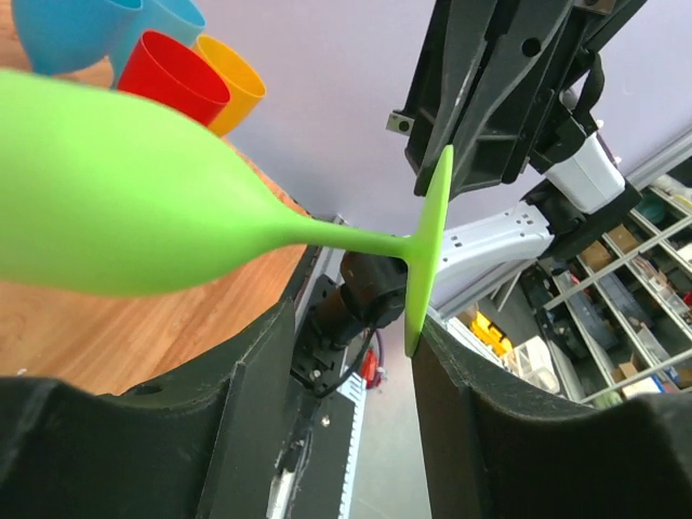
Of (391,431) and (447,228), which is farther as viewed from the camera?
(447,228)

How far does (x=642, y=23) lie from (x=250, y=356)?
2.476 feet

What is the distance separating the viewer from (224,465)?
0.071 m

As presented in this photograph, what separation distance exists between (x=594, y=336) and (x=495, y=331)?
7.531ft

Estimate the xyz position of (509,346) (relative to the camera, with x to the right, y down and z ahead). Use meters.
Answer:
(0.951, 0.504, 2.546)

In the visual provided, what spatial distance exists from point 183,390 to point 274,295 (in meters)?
0.460

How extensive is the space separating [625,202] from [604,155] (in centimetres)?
9.6

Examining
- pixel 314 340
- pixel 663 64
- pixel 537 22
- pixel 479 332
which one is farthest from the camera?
pixel 479 332

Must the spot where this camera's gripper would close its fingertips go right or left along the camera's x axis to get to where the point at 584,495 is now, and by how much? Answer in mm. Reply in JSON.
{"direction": "right", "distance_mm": 24}

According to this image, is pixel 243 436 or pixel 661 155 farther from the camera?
pixel 661 155

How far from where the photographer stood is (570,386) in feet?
12.723

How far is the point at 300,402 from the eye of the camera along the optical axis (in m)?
0.448

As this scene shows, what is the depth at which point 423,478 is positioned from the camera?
0.509 meters

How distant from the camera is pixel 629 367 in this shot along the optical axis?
374.4 cm

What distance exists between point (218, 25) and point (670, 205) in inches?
199.07

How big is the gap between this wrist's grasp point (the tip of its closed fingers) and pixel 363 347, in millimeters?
423

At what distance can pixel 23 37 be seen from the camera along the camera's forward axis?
350 millimetres

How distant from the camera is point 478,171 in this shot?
0.694ft

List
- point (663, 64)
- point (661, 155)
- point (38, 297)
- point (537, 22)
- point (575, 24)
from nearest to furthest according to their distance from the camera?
1. point (537, 22)
2. point (575, 24)
3. point (38, 297)
4. point (663, 64)
5. point (661, 155)

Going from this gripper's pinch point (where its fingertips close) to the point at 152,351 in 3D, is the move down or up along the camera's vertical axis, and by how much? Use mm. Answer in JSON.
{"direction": "down", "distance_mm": 58}

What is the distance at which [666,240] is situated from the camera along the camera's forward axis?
165.18 inches

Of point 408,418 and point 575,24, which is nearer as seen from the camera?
point 575,24

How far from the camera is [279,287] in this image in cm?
54.6

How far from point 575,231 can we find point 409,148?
0.378 m

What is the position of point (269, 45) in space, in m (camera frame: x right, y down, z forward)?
(-0.134, -0.351, 0.677)

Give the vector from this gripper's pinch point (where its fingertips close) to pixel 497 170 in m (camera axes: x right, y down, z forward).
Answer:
(0.076, -0.067, 0.069)

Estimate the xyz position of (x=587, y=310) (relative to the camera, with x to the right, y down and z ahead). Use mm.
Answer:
(2448, 495, 4365)
